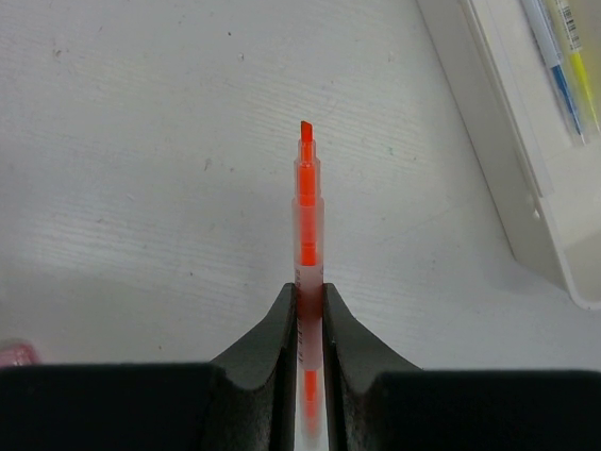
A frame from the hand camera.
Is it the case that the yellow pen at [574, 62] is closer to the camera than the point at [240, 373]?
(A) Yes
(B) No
(B) No
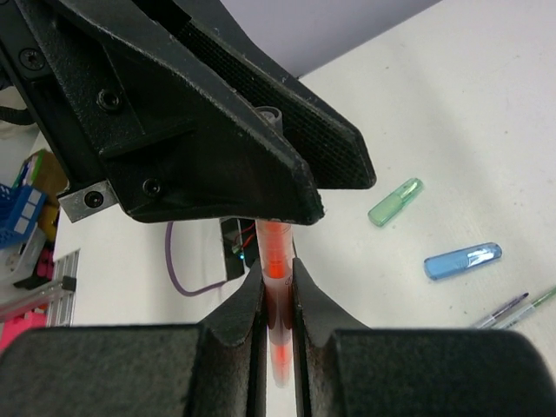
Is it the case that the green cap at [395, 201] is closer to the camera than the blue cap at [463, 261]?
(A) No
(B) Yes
(A) No
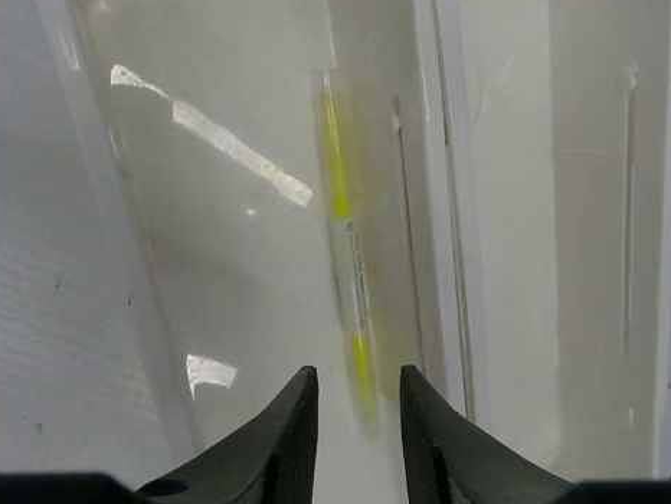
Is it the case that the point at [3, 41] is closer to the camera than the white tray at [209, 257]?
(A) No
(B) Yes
(B) Yes
